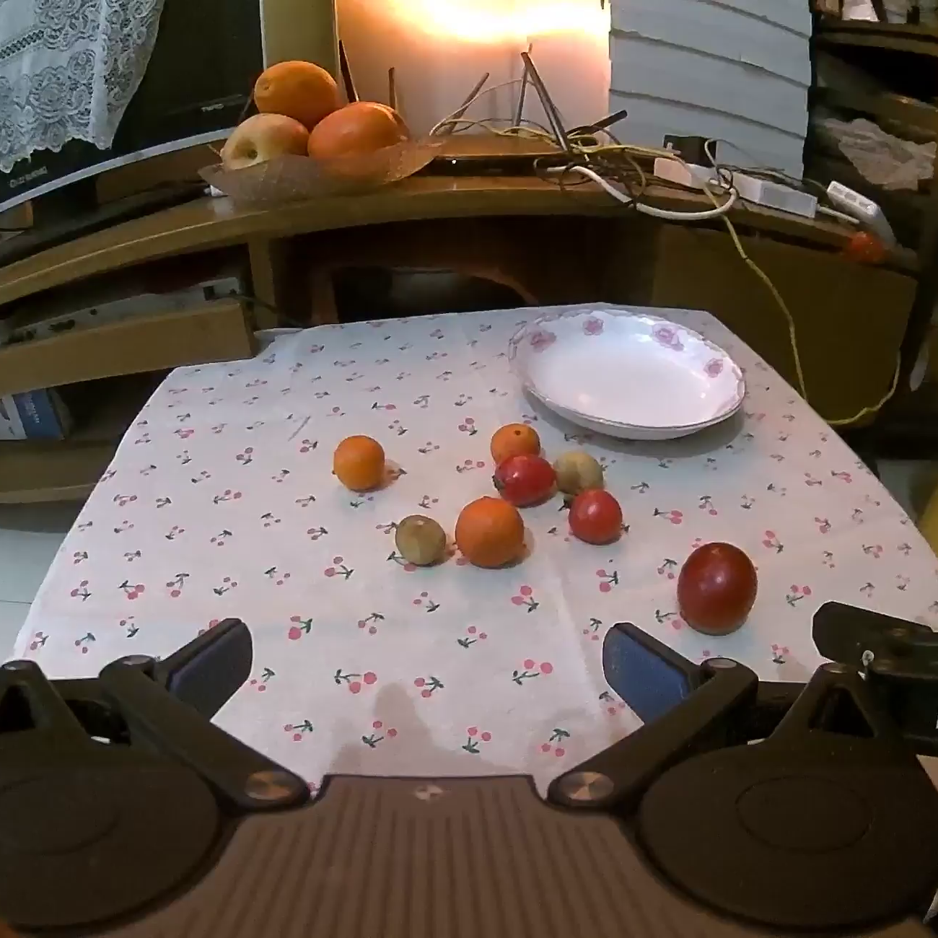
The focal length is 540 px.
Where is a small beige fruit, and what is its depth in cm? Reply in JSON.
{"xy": [421, 539], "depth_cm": 27.1}
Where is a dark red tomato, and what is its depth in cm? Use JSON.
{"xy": [524, 480], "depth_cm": 30.0}
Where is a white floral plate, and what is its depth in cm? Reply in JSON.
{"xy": [629, 376], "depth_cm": 39.8}
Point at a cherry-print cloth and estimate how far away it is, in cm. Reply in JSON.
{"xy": [388, 666], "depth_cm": 23.6}
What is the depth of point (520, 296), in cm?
53.2
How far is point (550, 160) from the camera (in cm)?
51.3
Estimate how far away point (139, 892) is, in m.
0.037
